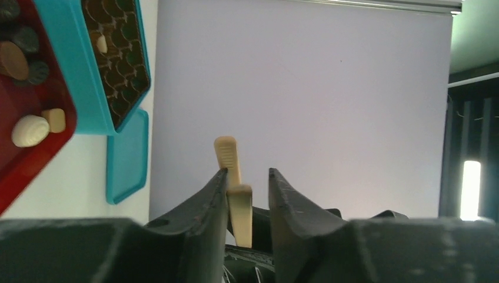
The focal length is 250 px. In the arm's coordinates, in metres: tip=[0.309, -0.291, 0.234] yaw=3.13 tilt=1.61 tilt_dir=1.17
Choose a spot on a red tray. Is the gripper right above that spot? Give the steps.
Red tray: at (25, 100)
Going straight down, the gripper lands: left of the image
Error right in the image ≈ -0.108 m, ignoring height (the point only appears right of the landing spot because of the viewpoint)
Error up in the image ≈ -0.091 m
Image right, in the arm's axes = (cos(yaw), sin(yaw)) = (cos(3.13), sin(3.13)) = (-1.000, 0.012)
Image up, in the arm's axes = (-sin(yaw), cos(yaw)) = (-0.012, -1.000)
Move = error right · image right + error up · image up = -0.108 · (-1.000, 0.012) + (-0.091) · (-0.012, -1.000) = (0.109, 0.090) m
Target = tip + move = (0.309, -0.291) + (0.109, 0.090) = (0.418, -0.201) m
Distance to move = √(0.109² + 0.090²) = 0.141 m
Lined up (within 0.02 m)? 0.141 ≥ 0.02, so no
